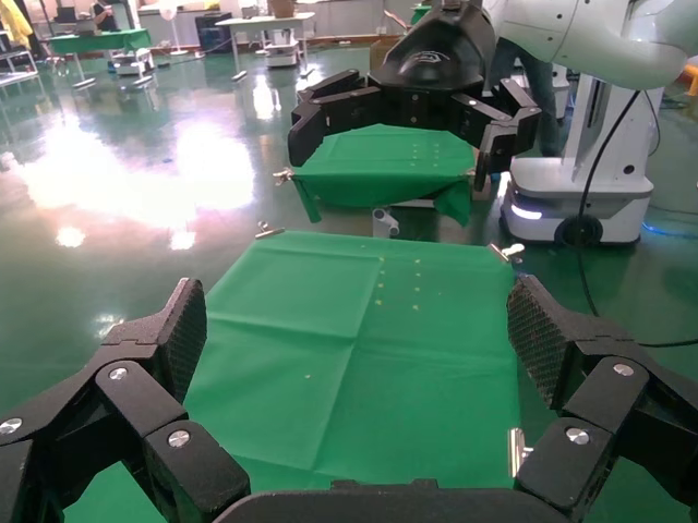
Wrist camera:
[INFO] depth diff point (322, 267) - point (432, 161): -24.5 inches
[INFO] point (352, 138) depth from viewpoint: 73.7 inches
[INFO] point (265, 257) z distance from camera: 41.9 inches
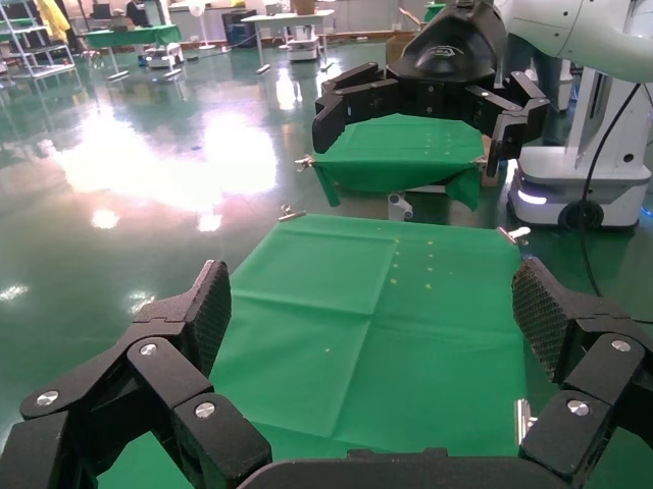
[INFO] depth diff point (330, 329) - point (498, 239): -9.7 inches
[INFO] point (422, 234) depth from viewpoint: 42.4 inches
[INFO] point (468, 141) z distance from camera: 66.7 inches
